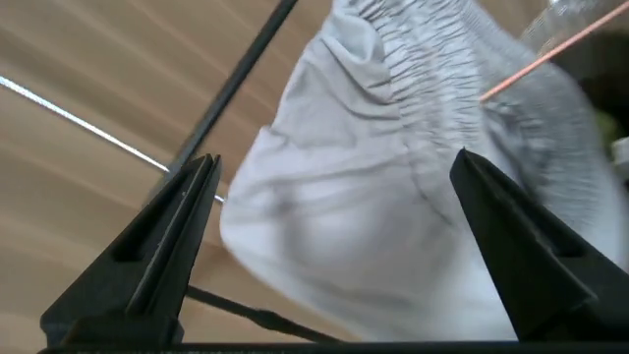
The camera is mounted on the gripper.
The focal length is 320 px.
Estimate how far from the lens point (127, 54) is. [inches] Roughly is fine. Around 25 in.
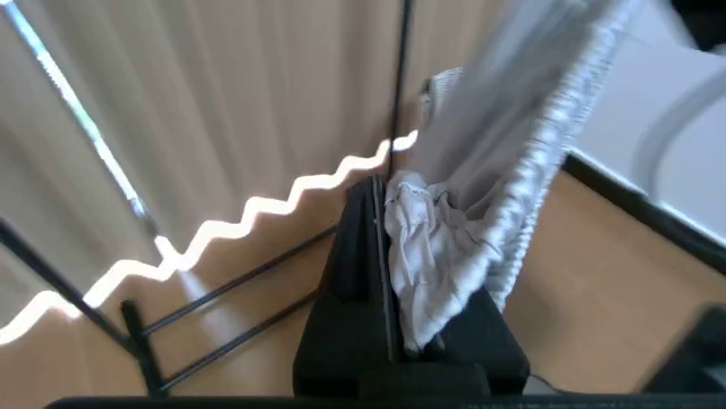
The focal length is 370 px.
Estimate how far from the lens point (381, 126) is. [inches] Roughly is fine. Around 51 in.
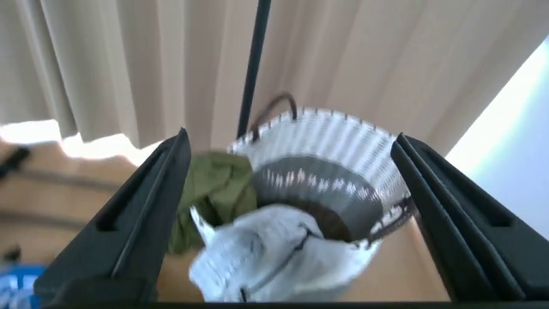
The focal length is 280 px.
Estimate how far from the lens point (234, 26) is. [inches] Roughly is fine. Around 30 in.
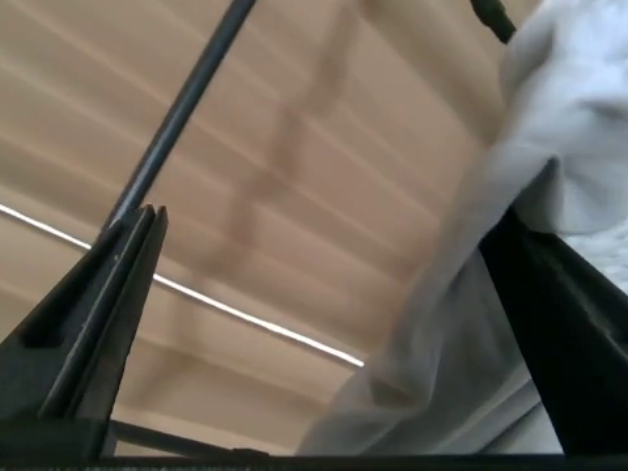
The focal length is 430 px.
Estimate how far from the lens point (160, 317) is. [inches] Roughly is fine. Around 29 in.
